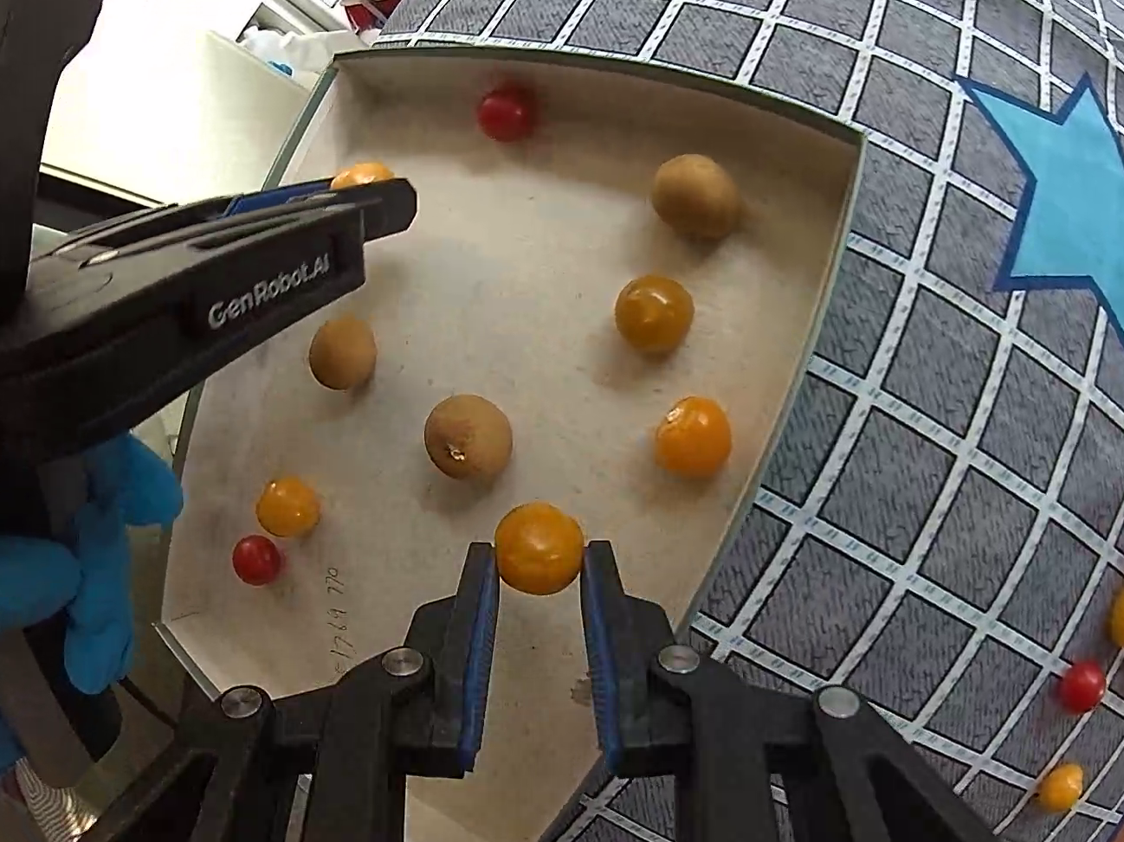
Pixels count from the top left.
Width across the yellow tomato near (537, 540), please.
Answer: approx. 0.020 metres
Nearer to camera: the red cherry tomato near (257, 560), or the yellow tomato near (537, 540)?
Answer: the yellow tomato
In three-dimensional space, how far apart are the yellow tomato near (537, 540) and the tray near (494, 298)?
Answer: approx. 0.096 metres
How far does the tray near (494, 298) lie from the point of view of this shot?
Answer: approx. 0.180 metres
